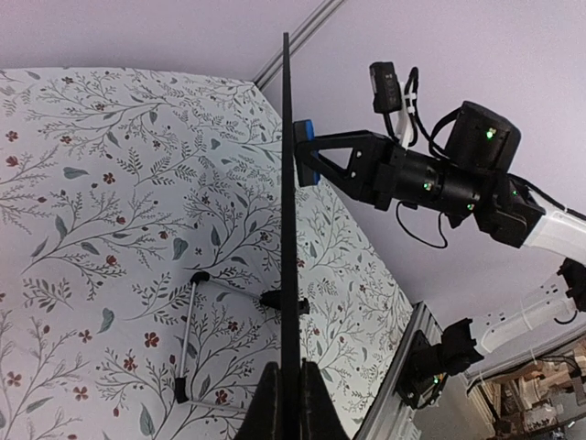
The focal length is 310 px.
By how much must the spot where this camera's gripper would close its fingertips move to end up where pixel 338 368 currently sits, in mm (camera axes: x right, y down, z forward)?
(71, 174, 330)

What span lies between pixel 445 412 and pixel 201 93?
0.857 m

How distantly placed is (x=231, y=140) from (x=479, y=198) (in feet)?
1.393

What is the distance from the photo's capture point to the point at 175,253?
0.355 metres

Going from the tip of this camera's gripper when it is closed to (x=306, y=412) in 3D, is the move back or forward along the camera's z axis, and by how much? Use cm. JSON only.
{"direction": "back", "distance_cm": 2.9}

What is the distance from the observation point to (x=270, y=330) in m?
0.386

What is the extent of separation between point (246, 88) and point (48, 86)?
18.78 inches

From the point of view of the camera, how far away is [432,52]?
0.572 meters

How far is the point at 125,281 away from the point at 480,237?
685 mm

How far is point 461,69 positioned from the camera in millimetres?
549

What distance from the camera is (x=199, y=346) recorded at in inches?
12.17

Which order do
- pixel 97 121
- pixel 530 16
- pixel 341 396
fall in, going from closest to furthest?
pixel 97 121 < pixel 341 396 < pixel 530 16

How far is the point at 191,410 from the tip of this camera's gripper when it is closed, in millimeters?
240

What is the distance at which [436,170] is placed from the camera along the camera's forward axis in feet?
0.984

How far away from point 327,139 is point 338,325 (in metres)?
0.310

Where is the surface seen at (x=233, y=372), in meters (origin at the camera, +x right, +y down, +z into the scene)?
(-0.063, 0.176, 0.317)

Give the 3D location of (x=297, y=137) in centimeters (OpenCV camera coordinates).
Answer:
(0.7, -7.9, 31.1)

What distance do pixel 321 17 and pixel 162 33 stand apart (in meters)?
0.402

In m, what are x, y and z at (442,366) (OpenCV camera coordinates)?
(0.283, 0.278, 0.487)

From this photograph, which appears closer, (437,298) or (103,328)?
(103,328)

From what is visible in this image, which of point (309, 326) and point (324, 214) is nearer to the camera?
point (309, 326)

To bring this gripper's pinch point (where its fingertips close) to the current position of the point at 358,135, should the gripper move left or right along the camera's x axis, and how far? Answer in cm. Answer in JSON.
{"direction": "right", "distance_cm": 6.7}

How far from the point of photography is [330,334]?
0.456 metres

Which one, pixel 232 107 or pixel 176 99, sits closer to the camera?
pixel 176 99

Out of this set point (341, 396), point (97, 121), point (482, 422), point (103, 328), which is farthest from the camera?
point (482, 422)

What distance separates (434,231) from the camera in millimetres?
677

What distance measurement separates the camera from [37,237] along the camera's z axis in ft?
0.793
